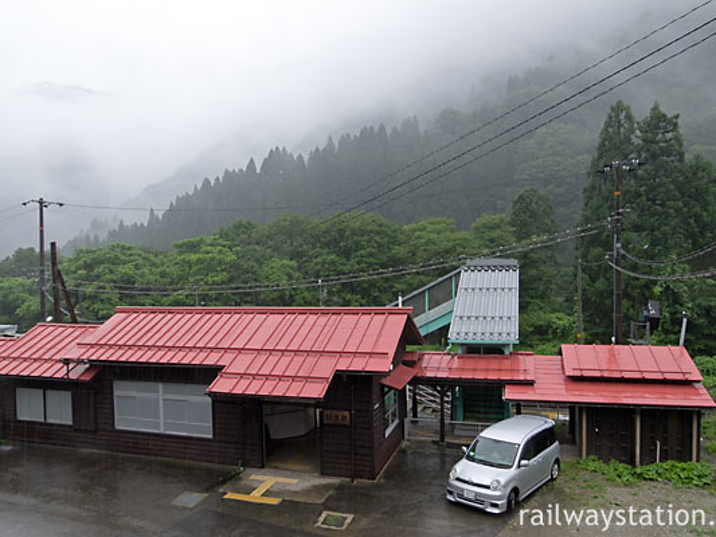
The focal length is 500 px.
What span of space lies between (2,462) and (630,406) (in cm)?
1644

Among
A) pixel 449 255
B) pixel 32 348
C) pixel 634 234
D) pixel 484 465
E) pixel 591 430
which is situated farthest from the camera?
pixel 449 255

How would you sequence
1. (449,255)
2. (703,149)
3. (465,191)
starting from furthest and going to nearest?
(465,191)
(703,149)
(449,255)

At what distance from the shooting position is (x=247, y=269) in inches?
1683

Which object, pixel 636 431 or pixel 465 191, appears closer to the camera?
pixel 636 431

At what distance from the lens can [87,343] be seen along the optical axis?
557 inches

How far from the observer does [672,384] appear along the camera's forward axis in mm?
12930

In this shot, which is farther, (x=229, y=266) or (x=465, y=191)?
(x=465, y=191)

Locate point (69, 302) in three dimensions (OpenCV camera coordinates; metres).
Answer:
(-14.37, 1.71, 24.67)

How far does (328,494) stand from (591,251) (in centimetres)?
2870

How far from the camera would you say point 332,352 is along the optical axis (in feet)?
39.9

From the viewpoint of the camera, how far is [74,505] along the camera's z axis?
36.0ft

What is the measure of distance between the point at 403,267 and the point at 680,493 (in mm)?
31324

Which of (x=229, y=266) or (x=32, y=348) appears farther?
(x=229, y=266)

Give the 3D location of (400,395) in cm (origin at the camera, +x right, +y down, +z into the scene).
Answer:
(128, 380, 1503)

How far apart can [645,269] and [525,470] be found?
2629 centimetres

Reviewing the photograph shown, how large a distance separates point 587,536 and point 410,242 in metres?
38.3

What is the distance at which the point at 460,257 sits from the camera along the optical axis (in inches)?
1504

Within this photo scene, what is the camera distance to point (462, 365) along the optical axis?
14.9 meters

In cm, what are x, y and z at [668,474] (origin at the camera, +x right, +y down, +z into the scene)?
(719, 478, 1177)

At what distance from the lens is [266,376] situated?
11724mm

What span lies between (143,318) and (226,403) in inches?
178

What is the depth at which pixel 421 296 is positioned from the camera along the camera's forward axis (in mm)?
25508
